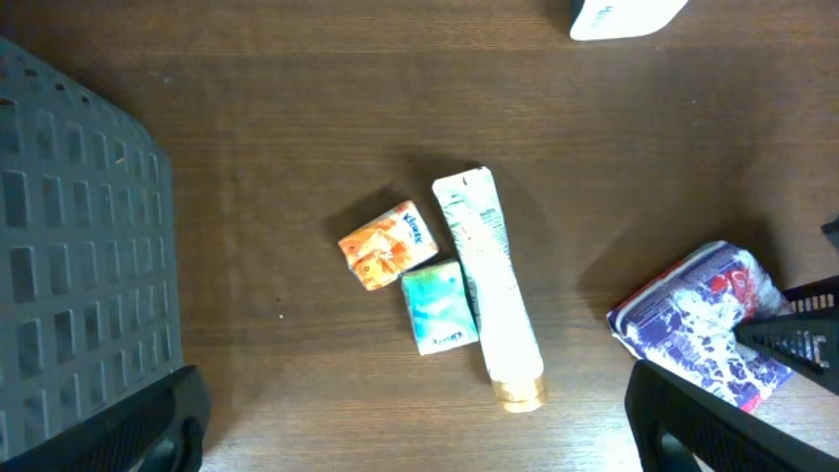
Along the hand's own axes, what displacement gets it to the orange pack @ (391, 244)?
2.6cm to the left; 9.8cm down; 26.1cm forward.
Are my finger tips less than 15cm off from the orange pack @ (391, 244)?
No.
